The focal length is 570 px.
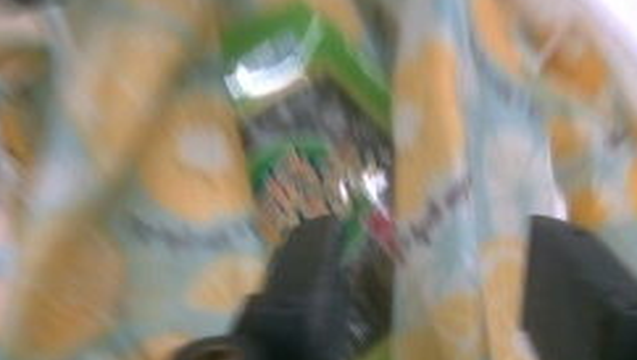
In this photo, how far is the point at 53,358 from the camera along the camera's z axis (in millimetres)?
167

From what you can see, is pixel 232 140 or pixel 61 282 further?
pixel 232 140

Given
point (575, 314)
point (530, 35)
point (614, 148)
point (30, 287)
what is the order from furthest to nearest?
1. point (530, 35)
2. point (614, 148)
3. point (30, 287)
4. point (575, 314)

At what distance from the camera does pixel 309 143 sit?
0.686 ft

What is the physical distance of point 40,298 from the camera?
0.172 m

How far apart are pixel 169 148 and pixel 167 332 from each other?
6.1 centimetres

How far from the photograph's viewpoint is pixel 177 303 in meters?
0.171

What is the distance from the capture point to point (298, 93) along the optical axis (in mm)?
217

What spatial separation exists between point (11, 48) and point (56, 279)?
3.41 inches

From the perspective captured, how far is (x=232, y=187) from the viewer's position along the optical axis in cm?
18.6

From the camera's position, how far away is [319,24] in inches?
8.96

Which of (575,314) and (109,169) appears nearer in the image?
(575,314)

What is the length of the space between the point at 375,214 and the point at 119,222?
0.268 ft

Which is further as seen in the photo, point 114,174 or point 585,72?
point 585,72

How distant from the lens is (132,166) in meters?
0.191

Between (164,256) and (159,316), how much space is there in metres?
0.019

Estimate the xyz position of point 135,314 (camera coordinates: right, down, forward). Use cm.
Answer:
(-5.3, 4.0, 17.2)

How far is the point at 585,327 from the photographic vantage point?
2.88 inches

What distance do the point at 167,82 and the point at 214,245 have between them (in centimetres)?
6.0

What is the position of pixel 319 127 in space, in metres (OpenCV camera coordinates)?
(0.001, -0.019, 0.211)

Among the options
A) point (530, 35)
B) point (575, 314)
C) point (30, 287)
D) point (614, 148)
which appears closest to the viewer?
point (575, 314)

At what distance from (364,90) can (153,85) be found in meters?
0.073

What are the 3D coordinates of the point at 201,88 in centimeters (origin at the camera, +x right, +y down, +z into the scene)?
(-4.0, -3.2, 20.7)
